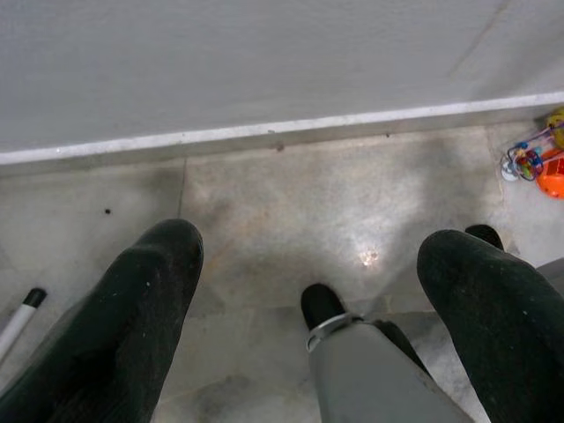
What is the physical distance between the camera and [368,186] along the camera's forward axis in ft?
2.182

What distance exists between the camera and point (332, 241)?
661mm

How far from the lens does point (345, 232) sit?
2.171 ft

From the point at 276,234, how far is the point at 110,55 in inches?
16.15

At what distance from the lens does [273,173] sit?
67.3 cm

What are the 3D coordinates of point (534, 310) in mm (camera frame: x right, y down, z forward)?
(44, 18, 62)

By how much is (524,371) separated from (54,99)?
491 millimetres

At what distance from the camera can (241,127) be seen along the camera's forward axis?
579 mm

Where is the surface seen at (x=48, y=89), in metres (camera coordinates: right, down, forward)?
(-0.255, -0.131, 0.386)

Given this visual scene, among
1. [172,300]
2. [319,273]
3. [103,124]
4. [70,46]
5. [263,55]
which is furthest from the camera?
[319,273]

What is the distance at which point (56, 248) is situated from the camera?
678 millimetres

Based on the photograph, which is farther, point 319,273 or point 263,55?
point 319,273

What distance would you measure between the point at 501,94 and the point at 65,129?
650 mm

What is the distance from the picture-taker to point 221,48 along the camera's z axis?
0.346 meters

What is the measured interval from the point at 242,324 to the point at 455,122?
52.4cm

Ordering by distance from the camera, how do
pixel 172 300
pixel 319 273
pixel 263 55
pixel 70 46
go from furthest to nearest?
pixel 319 273, pixel 263 55, pixel 70 46, pixel 172 300

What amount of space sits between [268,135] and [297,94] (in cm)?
14.0

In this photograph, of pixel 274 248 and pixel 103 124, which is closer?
pixel 103 124

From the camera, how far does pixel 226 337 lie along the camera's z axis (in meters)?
0.650

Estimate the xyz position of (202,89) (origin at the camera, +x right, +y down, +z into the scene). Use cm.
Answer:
(-9.9, -14.5, 42.9)

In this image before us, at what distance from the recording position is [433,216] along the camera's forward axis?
0.659 metres

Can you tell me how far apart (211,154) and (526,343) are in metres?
0.654

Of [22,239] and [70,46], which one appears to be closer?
[70,46]
